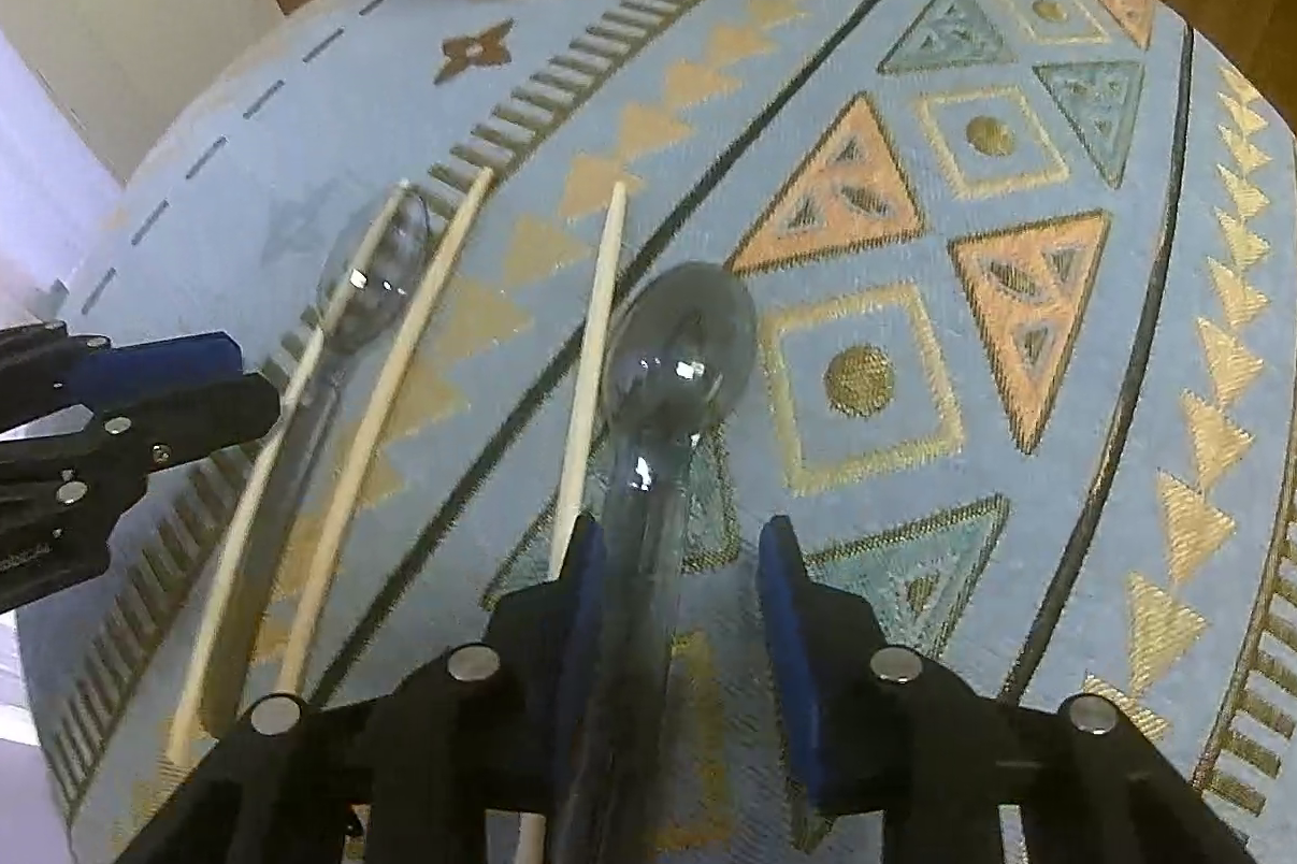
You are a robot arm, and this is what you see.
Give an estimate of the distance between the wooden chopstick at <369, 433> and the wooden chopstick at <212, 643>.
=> 0.08 metres
